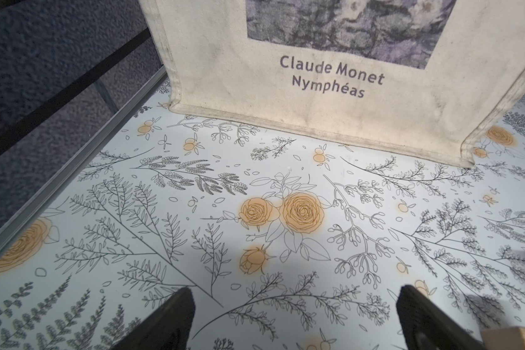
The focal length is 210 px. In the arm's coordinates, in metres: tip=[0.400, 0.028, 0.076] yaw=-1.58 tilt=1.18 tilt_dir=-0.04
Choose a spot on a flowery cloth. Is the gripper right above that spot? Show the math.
Flowery cloth: at (295, 227)
Where the gripper would land: (286, 319)
Offset right in the picture ≈ 0.007 m
Offset up in the picture ≈ 0.063 m
Picture right, in the arm's axes = (cos(yaw), sin(yaw)) = (cos(-1.58), sin(-1.58)) = (-0.009, -1.000)
Picture up, in the arm's axes = (-sin(yaw), cos(yaw)) = (1.000, -0.009)
Move = offset right × picture right + offset up × picture up = 0.007 × (-0.009, -1.000) + 0.063 × (1.000, -0.009) = (0.063, -0.008) m
Goal = tip + move = (0.400, 0.028) + (0.063, -0.008) = (0.463, 0.020) m
Length of the move = √(0.063² + (-0.008)²) = 0.064 m
Lined up (within 0.02 m)? 0.064 ≥ 0.02, so no
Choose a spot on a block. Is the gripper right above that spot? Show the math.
Block: at (520, 345)
Where the gripper would land: (286, 319)
Offset right in the picture ≈ 0.137 m
Offset up in the picture ≈ -0.015 m
Picture right, in the arm's axes = (cos(yaw), sin(yaw)) = (cos(-1.58), sin(-1.58)) = (-0.009, -1.000)
Picture up, in the arm's axes = (-sin(yaw), cos(yaw)) = (1.000, -0.009)
Move = offset right × picture right + offset up × picture up = 0.137 × (-0.009, -1.000) + (-0.015) × (1.000, -0.009) = (-0.016, -0.137) m
Goal = tip + move = (0.400, 0.028) + (-0.016, -0.137) = (0.384, -0.109) m
Length of the move = √((-0.016)² + (-0.137)²) = 0.138 m
Lined up (within 0.02 m)? 0.138 ≥ 0.02, so no
